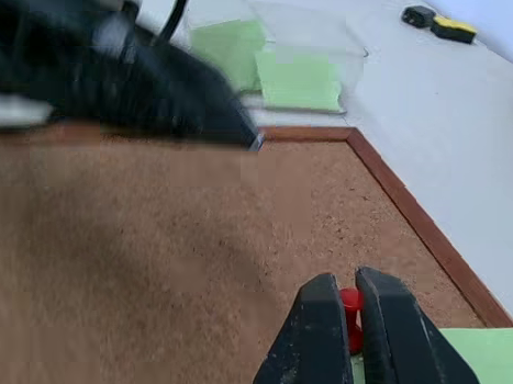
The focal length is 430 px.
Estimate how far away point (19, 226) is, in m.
0.191
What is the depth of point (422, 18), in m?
0.647
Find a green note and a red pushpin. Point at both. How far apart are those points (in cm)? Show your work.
Green note: pixel (297, 80), depth ≈ 35.6 cm
Red pushpin: pixel (350, 296), depth ≈ 9.2 cm
Offset across the image ≈ 14.6 cm
Depth offset = 35.6 − 9.2 = 26.4 cm
Distance = √(offset across the image² + depth offset²) = √(14.6² + 26.4²) = 30.2 cm
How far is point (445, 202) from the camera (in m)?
0.317
